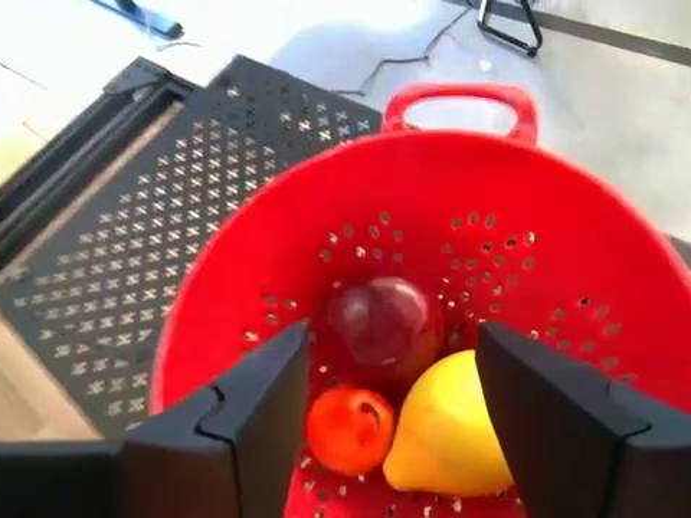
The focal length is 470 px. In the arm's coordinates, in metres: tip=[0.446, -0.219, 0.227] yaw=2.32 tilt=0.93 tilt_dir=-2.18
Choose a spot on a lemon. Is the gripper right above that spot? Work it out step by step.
Lemon: at (444, 461)
Going straight down, the gripper lands at: (430, 391)
Offset right in the image ≈ 0.001 m
Offset up in the image ≈ -0.019 m
Image right, in the arm's axes = (cos(yaw), sin(yaw)) = (cos(2.32), sin(2.32)) = (-0.681, 0.732)
Image up, in the arm's axes = (-sin(yaw), cos(yaw)) = (-0.732, -0.681)
Move = offset right × image right + offset up × image up = 0.001 × (-0.681, 0.732) + (-0.019) × (-0.732, -0.681) = (0.013, 0.014) m
Target = tip + move = (0.446, -0.219) + (0.013, 0.014) = (0.459, -0.205) m
Length of the move = √(0.013² + 0.014²) = 0.019 m
Lined up (within 0.02 m)? 0.019 < 0.02, so yes
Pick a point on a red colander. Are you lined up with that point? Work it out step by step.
Red colander: at (448, 209)
Going straight down, the gripper lands at: (430, 391)
Offset right in the image ≈ 0.012 m
Offset up in the image ≈ 0.068 m
Image right, in the arm's axes = (cos(yaw), sin(yaw)) = (cos(2.32), sin(2.32)) = (-0.681, 0.732)
Image up, in the arm's axes = (-sin(yaw), cos(yaw)) = (-0.732, -0.681)
Move = offset right × image right + offset up × image up = 0.012 × (-0.681, 0.732) + 0.068 × (-0.732, -0.681) = (-0.058, -0.038) m
Target = tip + move = (0.446, -0.219) + (-0.058, -0.038) = (0.388, -0.257) m
Length of the move = √((-0.058)² + (-0.038)²) = 0.069 m
Lined up (within 0.02 m)? 0.069 ≥ 0.02, so no
